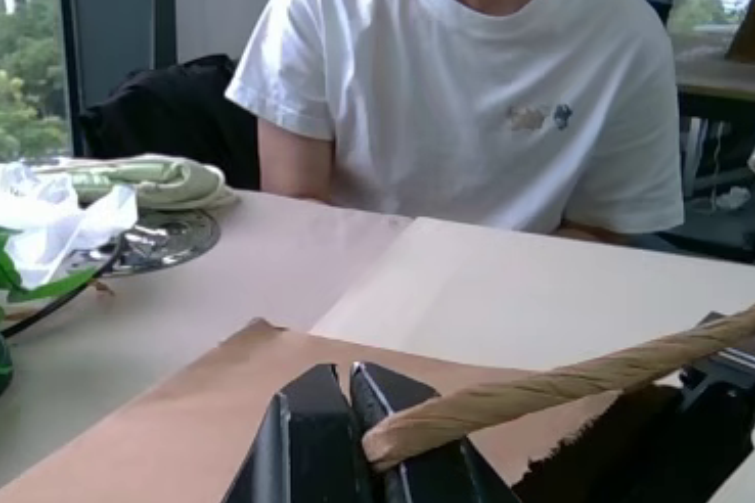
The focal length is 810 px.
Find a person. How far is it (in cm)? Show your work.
Location: (467, 41)
Endpoints: (246, 48), (670, 48)
Size in pixels = 670 - 246 = 424 px
True size ≈ 46.1 cm
Distance from the camera = focal length × true size / size in pixels = 810 × 46.1 / 424 = 88.1 cm
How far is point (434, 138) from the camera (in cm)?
88.1
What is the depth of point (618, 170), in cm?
87.1
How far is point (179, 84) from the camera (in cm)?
106.3
